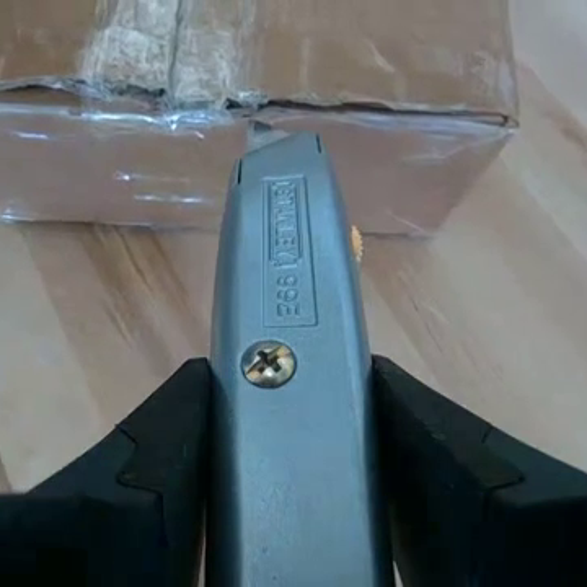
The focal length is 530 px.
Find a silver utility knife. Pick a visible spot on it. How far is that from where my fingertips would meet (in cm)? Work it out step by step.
Where the fingertips would meet: pixel (289, 384), depth ~ 10.9 cm
Silver utility knife: pixel (297, 529), depth ~ 7.9 cm
Forward = object depth - fingertip depth = 7.9 - 10.9 = -3.0 cm
Right of the fingertips ~ -0.2 cm
Down from the fingertips ~ 1.7 cm
Distance = sqrt(forward**2 + right**2 + down**2) = sqrt((-3.0)**2 + (-0.2)**2 + 1.7**2) = 3.5 cm
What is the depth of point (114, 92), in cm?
16.2
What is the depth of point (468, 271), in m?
0.24
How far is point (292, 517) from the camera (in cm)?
8.0
